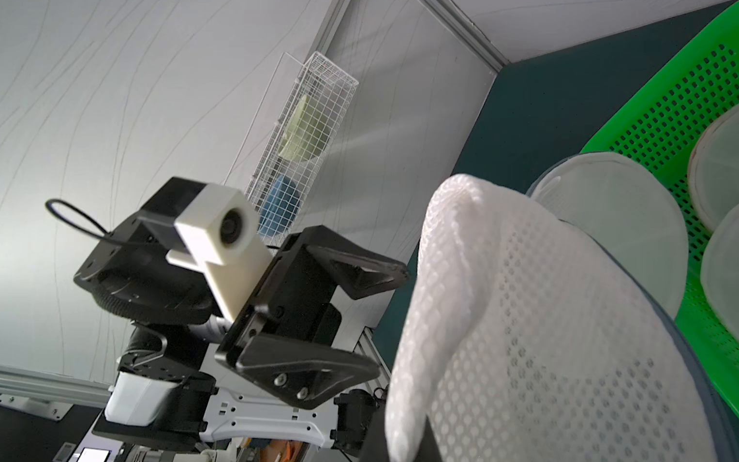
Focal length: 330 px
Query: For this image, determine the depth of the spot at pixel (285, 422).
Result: 19.8 in.
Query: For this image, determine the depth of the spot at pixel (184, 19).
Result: 23.9 in.
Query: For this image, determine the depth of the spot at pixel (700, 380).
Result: 4.1 in.
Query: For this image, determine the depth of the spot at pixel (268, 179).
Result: 26.0 in.
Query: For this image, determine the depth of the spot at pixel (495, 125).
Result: 29.0 in.
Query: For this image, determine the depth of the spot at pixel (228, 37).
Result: 24.8 in.
